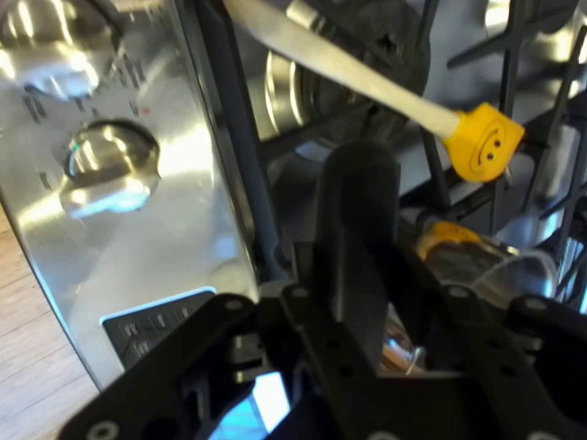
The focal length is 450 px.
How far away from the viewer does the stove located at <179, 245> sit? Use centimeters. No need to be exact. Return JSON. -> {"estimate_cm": 29}
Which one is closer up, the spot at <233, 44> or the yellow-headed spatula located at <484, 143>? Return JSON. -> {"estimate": "spot at <233, 44>"}
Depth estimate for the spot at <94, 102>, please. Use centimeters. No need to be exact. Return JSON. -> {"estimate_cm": 23}
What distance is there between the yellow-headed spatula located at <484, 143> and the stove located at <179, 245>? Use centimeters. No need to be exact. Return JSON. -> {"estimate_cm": 26}
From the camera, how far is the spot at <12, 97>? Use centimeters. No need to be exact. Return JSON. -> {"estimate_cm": 21}
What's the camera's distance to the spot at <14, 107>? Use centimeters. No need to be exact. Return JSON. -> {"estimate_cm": 21}
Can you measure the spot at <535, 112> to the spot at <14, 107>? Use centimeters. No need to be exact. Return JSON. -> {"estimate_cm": 51}
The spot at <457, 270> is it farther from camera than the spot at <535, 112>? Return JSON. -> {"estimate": false}
